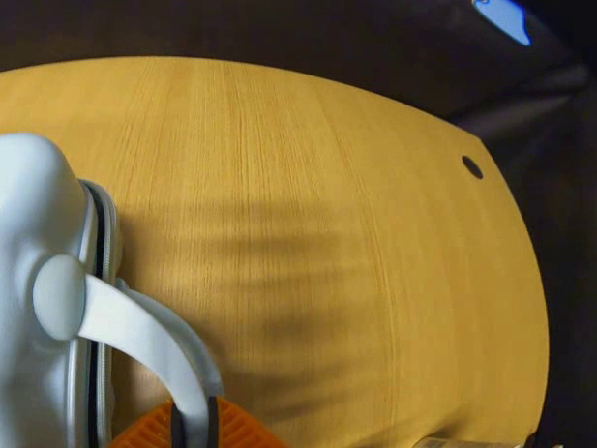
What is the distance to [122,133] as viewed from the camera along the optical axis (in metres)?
0.310

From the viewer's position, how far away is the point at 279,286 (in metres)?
0.280

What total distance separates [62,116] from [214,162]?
0.219 metres

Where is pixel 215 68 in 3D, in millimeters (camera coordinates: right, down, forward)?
(-105, -285, 424)

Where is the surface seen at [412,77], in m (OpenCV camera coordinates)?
(0.229, -0.302, 0.479)

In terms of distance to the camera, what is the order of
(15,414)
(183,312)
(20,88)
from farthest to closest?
1. (20,88)
2. (183,312)
3. (15,414)

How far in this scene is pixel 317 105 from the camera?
461 millimetres

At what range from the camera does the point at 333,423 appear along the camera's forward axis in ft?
0.762

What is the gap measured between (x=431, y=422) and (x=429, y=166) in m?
0.427

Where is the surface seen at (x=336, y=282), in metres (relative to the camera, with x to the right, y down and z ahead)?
(0.040, 0.064, 0.308)

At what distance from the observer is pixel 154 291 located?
0.756 feet

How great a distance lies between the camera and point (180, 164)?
31.1 cm

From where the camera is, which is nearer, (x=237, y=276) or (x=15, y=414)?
(x=15, y=414)

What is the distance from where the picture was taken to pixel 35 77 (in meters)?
0.312

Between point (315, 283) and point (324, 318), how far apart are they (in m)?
0.039

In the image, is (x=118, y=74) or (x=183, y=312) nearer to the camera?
(x=183, y=312)

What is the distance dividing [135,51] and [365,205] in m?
0.416

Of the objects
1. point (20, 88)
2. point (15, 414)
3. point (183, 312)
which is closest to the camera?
point (15, 414)

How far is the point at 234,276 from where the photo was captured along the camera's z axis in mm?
267

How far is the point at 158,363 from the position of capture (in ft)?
0.355

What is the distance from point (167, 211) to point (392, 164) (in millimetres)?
337

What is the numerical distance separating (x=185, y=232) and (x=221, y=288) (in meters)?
0.068

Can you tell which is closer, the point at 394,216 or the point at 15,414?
the point at 15,414
